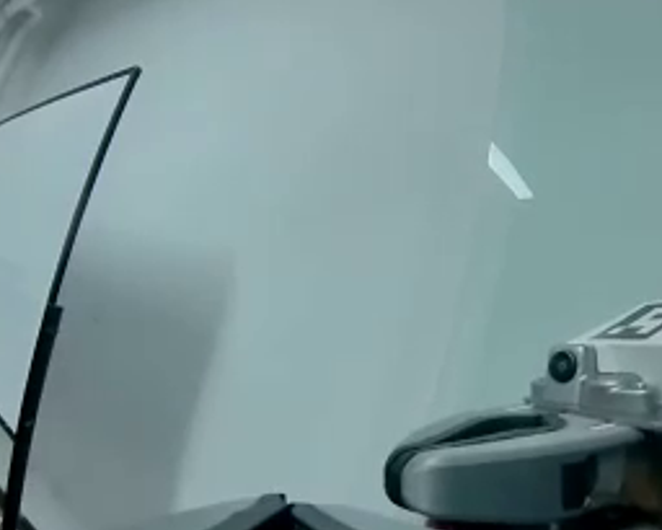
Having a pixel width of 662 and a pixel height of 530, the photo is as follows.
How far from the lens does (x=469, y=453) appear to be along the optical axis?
129 mm

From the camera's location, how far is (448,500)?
0.121 metres

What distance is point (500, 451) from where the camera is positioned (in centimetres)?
12.7

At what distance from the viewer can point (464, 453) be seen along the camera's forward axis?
13.0cm

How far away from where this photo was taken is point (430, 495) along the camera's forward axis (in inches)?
4.86

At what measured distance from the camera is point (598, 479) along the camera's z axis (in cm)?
12.2

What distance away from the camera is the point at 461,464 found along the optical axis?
12.6cm
